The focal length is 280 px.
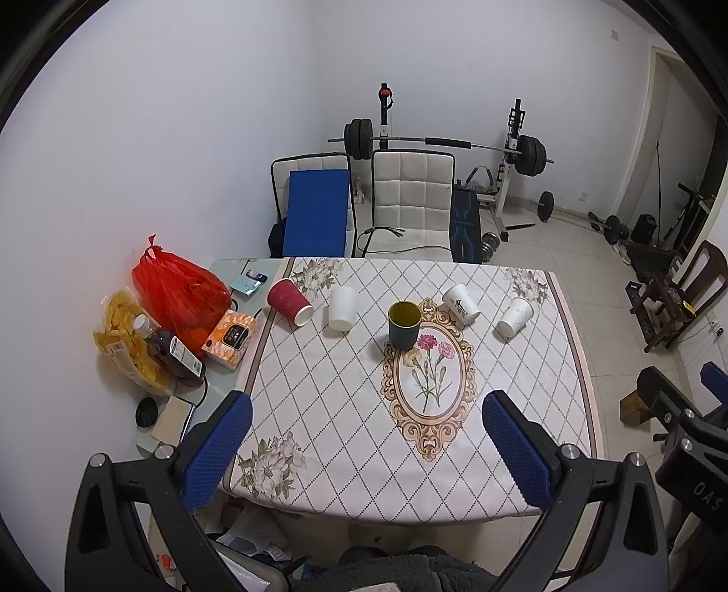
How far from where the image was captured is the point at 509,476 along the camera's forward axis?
42.4cm

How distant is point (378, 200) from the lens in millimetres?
1295

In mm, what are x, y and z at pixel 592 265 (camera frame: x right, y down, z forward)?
(1940, -372, 1787)

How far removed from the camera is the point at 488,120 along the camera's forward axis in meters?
1.68

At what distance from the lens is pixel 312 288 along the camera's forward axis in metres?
0.76

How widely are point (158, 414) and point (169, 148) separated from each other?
2.344 ft

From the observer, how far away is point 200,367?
22.68 inches

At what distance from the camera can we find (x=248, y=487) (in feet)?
1.42

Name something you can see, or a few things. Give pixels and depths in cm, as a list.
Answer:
- table (319, 410): 54.4 cm
- plain white cup (342, 308): 64.8 cm
- red bag (179, 295): 56.2 cm
- dark green cup (404, 324): 60.5 cm
- red cup (290, 301): 65.2 cm

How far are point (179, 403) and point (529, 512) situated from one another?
2.690 ft

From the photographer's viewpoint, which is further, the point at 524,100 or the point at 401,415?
the point at 524,100

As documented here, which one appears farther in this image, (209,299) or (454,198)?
(454,198)

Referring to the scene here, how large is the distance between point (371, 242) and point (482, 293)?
73.1 centimetres

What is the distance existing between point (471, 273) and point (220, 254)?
859 mm

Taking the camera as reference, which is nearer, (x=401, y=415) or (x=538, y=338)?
(x=401, y=415)

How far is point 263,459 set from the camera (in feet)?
1.56

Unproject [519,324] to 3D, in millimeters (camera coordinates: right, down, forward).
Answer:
(368, 38, 599)

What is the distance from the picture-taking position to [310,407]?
548 mm
